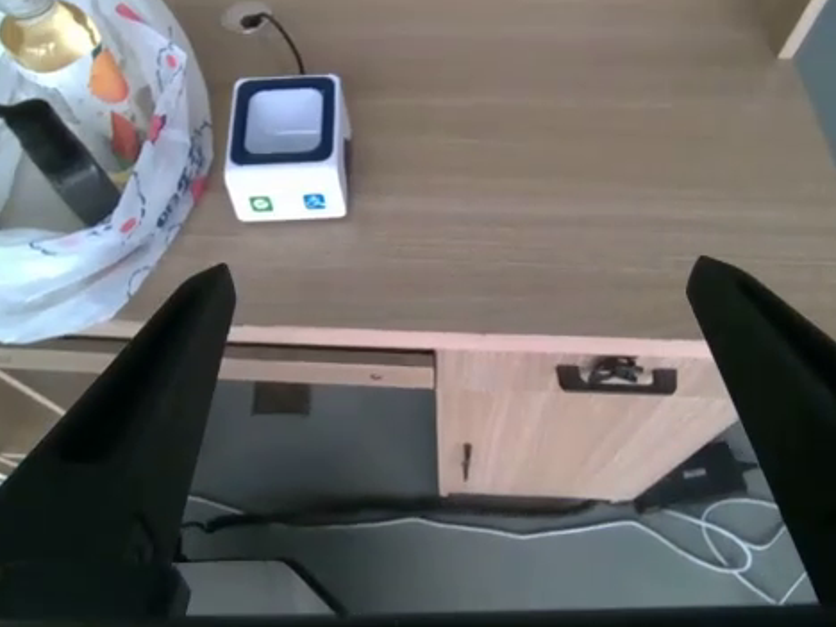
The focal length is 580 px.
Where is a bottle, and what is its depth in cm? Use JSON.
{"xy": [59, 50], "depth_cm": 43.8}
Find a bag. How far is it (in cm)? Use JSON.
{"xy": [18, 283], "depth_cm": 44.4}
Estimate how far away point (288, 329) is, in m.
0.462
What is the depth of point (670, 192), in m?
0.534
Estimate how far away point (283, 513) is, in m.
1.074
